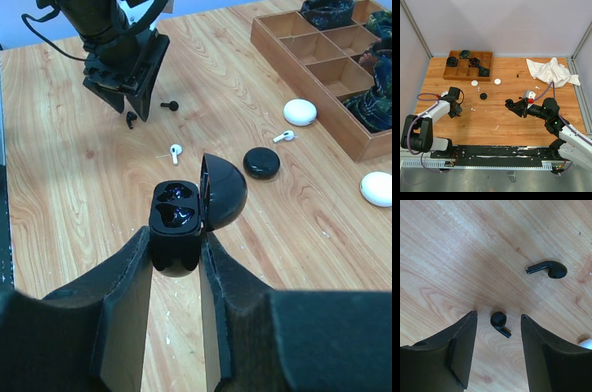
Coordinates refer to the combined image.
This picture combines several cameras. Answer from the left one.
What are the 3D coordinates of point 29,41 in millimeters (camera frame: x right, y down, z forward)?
(-348, -324, 650)

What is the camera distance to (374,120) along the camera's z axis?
1.395ft

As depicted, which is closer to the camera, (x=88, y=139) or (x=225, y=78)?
(x=88, y=139)

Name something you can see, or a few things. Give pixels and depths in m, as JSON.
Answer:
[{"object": "open glossy black case", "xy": [218, 194], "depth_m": 0.122}]

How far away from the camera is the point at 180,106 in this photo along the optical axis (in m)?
0.52

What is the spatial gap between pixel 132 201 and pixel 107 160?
82 millimetres

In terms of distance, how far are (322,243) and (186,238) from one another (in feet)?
0.98

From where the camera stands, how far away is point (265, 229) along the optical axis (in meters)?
0.39

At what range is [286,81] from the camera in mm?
554

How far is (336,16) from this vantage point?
21.94 inches

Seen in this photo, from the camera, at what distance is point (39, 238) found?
37.2 centimetres

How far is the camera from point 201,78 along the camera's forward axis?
22.12 inches

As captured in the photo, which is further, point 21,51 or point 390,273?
point 21,51

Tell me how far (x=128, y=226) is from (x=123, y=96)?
8.29 inches

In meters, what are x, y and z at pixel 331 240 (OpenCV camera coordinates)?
(0.159, 0.052, 0.376)

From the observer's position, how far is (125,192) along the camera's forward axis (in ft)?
1.36

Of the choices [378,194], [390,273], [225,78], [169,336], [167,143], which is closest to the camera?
[169,336]

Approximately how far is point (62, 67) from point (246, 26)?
0.39 m
